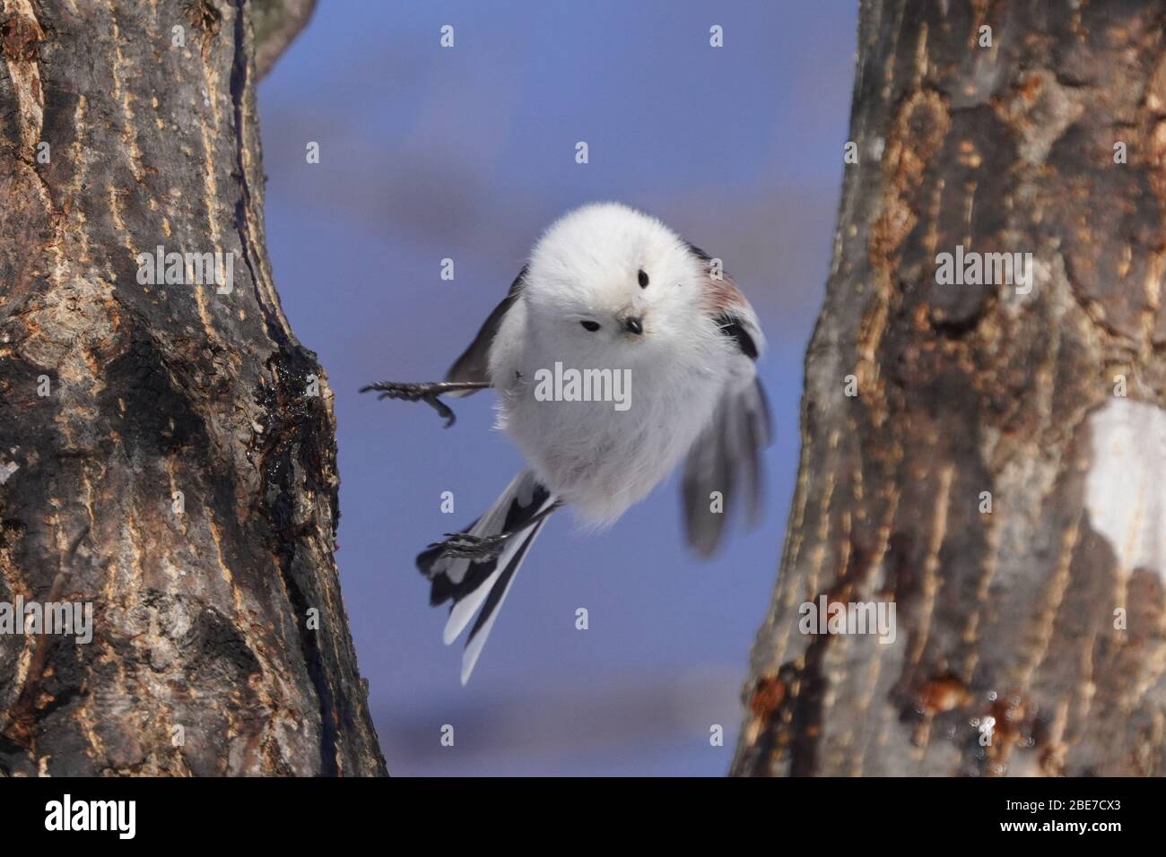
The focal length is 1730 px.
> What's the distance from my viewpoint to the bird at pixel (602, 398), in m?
0.362 metres
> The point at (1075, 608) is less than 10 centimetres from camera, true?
Nope
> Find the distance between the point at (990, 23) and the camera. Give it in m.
0.248 metres
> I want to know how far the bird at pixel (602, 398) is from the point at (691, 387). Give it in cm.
2.0 centimetres
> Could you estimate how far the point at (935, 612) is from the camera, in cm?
23.9 centimetres
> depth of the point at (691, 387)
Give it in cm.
36.6 centimetres
